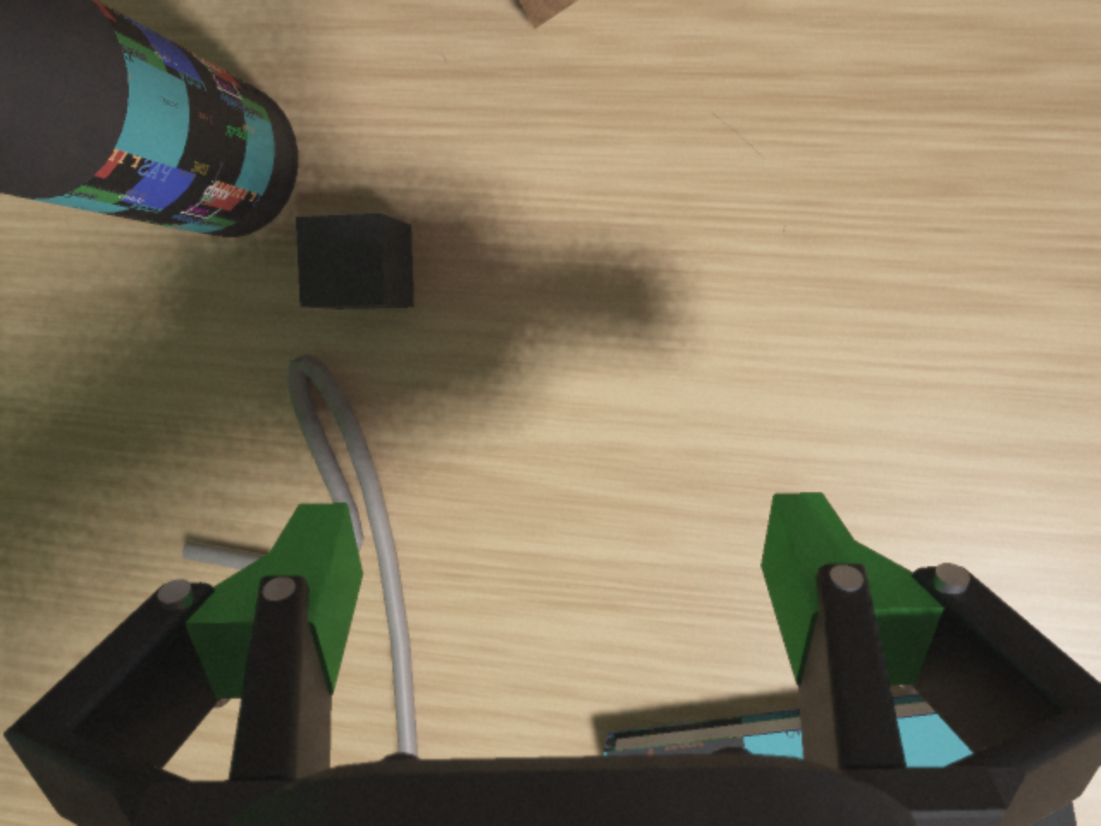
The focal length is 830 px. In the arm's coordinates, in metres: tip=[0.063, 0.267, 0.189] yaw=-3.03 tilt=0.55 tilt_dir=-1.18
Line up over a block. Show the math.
Block: at (355, 262)
Going straight down, the gripper lands at: (619, 450)
Error right in the image ~ -0.070 m
Error up in the image ~ 0.056 m
Image right, in the arm's axes = (cos(yaw), sin(yaw)) = (cos(-3.03), sin(-3.03)) = (-0.994, -0.111)
Image up, in the arm's axes = (-sin(yaw), cos(yaw)) = (0.111, -0.994)
Move = error right * image right + error up * image up = -0.070 * (-0.994, -0.111) + 0.056 * (0.111, -0.994) = (0.076, -0.048) m
New position = tip + move = (0.063, 0.267) + (0.076, -0.048) = (0.139, 0.219) m
Length of the move = sqrt(0.076**2 + (-0.048)**2) = 0.090 m
Lined up already (within 0.02 m)? 0.090 >= 0.02, so no
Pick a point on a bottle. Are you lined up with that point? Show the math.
Bottle: at (135, 124)
Going straight down, the gripper lands at: (619, 450)
Error right in the image ~ -0.099 m
Error up in the image ~ 0.084 m
Image right, in the arm's axes = (cos(yaw), sin(yaw)) = (cos(-3.03), sin(-3.03)) = (-0.994, -0.111)
Image up, in the arm's axes = (-sin(yaw), cos(yaw)) = (0.111, -0.994)
Move = error right * image right + error up * image up = -0.099 * (-0.994, -0.111) + 0.084 * (0.111, -0.994) = (0.108, -0.073) m
New position = tip + move = (0.063, 0.267) + (0.108, -0.073) = (0.171, 0.194) m
Length of the move = sqrt(0.108**2 + (-0.073)**2) = 0.130 m
Lined up (within 0.02 m)? 0.130 >= 0.02, so no
